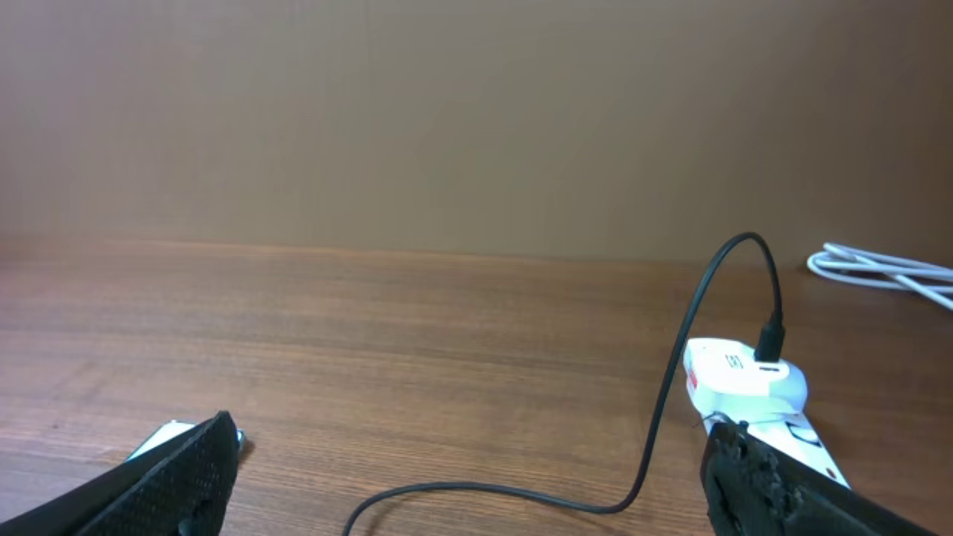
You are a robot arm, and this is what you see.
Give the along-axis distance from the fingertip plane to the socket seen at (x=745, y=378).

About 189 millimeters.

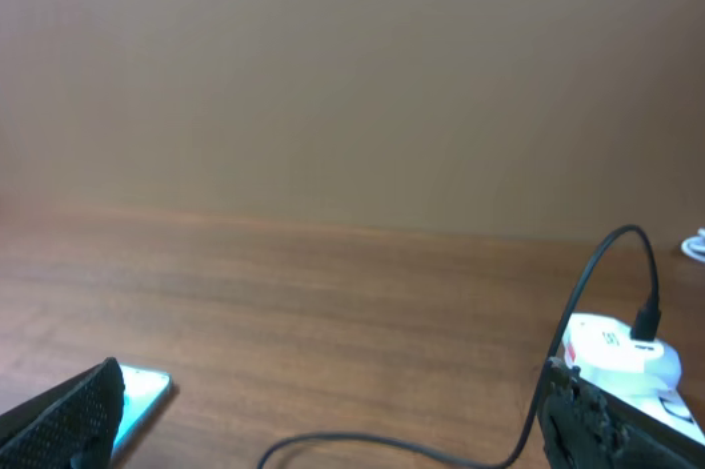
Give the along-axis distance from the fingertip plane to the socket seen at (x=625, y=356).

About 173 millimeters.

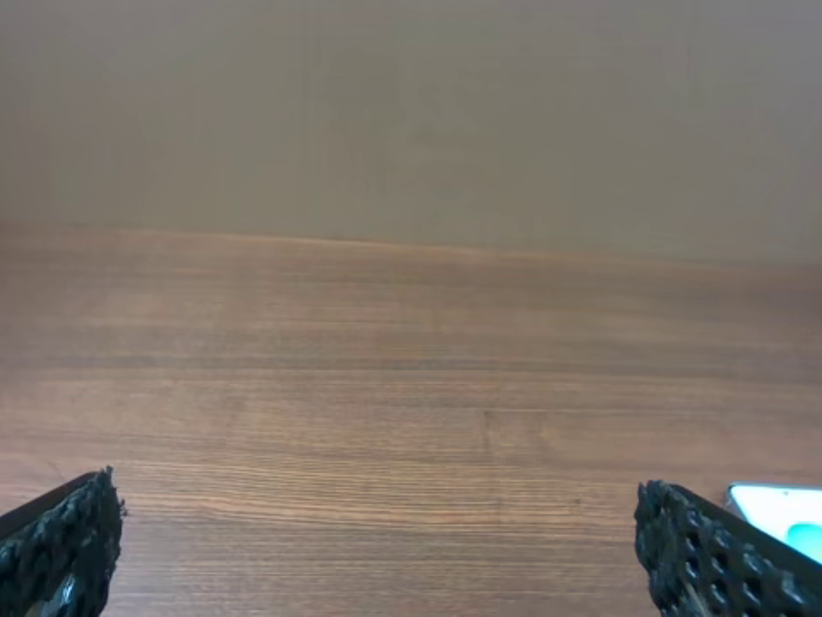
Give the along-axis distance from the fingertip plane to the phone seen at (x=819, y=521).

About 154 millimeters.

